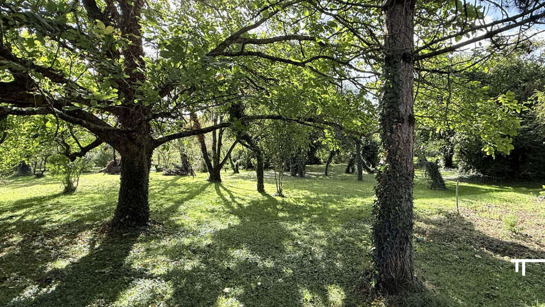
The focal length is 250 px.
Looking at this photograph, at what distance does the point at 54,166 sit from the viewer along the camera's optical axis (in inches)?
513

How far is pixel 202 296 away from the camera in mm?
4153

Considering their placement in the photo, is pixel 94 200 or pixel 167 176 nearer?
pixel 94 200

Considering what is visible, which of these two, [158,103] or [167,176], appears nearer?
[158,103]

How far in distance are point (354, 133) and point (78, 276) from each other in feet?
18.6

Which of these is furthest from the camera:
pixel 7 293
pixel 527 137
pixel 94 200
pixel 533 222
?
pixel 527 137

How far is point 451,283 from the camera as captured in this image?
164 inches

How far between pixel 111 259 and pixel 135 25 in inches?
199

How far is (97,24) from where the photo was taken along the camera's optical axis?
2.67 m

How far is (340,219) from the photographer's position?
329 inches

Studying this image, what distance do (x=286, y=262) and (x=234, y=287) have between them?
4.19ft

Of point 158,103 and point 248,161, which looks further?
point 248,161

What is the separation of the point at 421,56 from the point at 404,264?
306 centimetres

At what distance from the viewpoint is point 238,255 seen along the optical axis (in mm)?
5603

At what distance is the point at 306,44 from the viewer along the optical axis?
244 inches

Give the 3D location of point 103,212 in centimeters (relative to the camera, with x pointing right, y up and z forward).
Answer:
(-572, -198, 932)

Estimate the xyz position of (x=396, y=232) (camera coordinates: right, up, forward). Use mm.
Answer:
(1814, -1134, 3523)

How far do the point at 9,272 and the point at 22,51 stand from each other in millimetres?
4365

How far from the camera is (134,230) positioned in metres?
6.92

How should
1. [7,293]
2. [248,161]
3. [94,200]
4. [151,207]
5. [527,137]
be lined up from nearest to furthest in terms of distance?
[7,293]
[151,207]
[94,200]
[527,137]
[248,161]

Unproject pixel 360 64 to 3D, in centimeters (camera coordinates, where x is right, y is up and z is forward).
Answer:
(198, 198, 539)

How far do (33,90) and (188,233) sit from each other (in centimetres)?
439

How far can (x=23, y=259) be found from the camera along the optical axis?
18.4ft
